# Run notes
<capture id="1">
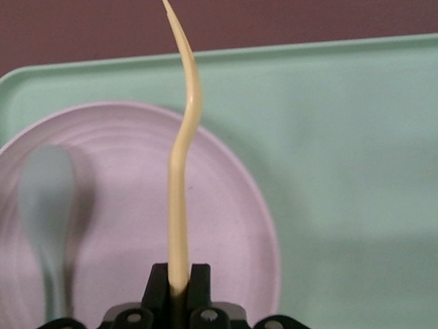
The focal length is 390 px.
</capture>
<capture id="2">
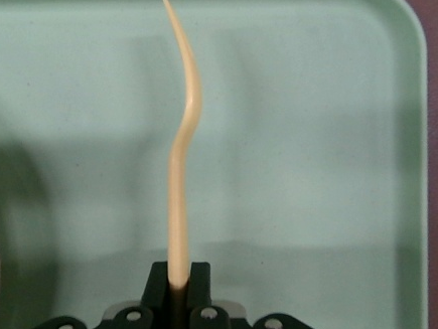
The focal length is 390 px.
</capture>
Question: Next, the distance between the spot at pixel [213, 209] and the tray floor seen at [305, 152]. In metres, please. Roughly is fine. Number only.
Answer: 0.05

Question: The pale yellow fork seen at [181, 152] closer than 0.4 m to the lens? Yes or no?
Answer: Yes.

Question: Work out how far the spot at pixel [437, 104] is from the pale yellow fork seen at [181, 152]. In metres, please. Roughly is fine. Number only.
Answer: 0.13

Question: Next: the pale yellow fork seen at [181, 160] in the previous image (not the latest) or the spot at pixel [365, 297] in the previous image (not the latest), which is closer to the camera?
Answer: pale yellow fork seen at [181, 160] in the previous image (not the latest)

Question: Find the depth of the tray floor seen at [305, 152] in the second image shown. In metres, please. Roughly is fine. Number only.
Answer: 0.19

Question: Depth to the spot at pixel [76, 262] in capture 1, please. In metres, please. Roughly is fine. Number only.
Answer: 0.25

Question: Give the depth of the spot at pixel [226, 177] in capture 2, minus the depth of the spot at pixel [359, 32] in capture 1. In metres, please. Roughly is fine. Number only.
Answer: -0.06

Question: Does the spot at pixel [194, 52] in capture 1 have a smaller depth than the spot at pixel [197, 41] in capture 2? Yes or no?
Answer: No.

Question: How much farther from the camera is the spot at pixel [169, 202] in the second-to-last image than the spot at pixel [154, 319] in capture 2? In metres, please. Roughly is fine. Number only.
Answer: 0.04

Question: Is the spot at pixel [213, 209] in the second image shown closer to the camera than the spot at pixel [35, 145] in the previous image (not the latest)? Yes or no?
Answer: Yes.

